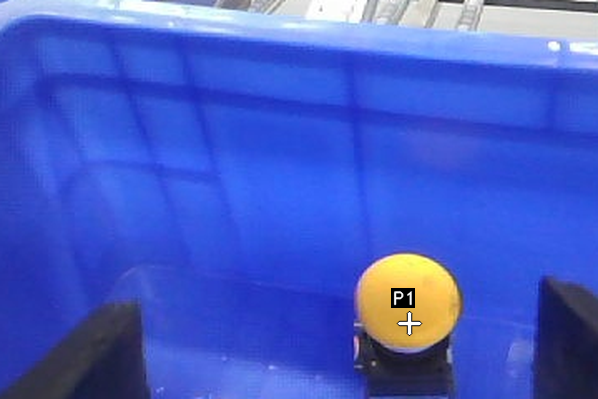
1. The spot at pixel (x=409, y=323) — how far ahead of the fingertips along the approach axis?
approximately 15 centimetres
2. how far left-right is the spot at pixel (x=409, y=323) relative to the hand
right 3 centimetres
